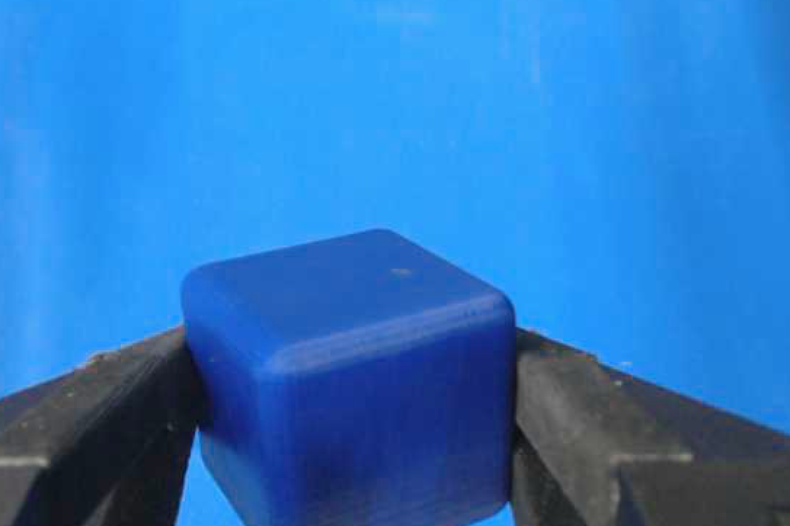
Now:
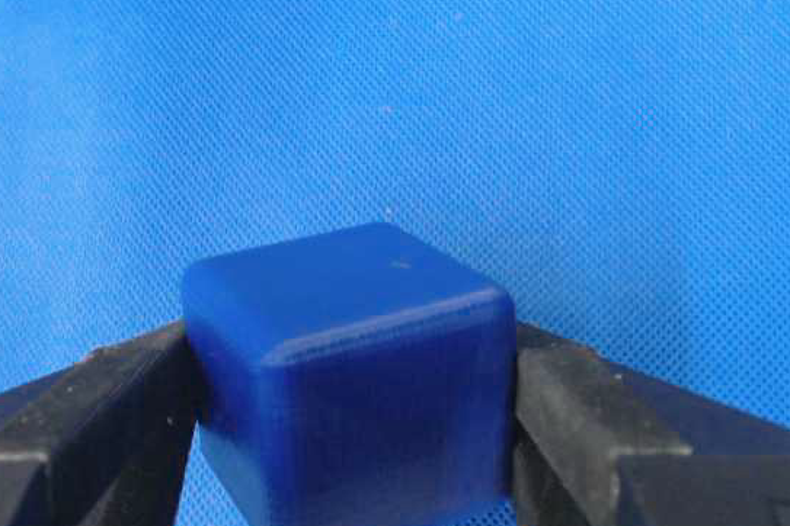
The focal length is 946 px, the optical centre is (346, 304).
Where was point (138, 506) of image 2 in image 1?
on the gripper
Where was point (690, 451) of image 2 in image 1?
on the gripper
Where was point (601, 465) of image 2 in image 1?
on the gripper
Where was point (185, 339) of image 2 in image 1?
on the gripper
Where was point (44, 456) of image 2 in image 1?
on the gripper
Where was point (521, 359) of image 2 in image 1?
on the gripper
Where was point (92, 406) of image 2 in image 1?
on the gripper
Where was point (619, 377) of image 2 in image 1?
on the gripper
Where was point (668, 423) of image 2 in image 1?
on the gripper
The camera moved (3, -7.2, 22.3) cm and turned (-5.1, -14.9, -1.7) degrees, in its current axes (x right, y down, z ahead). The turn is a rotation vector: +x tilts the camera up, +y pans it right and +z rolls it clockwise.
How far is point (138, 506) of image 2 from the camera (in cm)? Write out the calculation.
In image 1: it moves with the camera, so can't triangulate
Estimated depth ≈ 12.6 cm
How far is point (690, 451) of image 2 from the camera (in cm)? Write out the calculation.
In image 1: it moves with the camera, so can't triangulate
Estimated depth ≈ 9.1 cm
